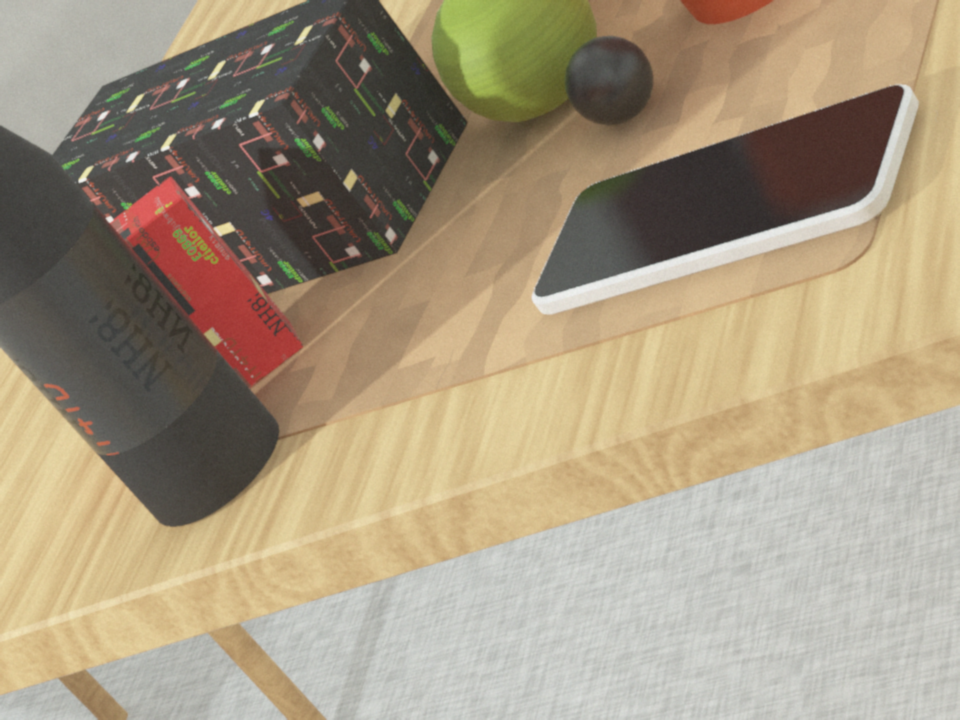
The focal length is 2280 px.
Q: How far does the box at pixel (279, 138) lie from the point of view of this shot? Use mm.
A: Around 910mm.
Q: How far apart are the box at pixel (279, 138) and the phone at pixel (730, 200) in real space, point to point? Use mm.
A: Straight line: 208mm.
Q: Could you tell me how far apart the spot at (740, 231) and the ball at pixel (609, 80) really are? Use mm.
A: ~132mm
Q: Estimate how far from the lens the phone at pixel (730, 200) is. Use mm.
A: About 790mm from the camera.
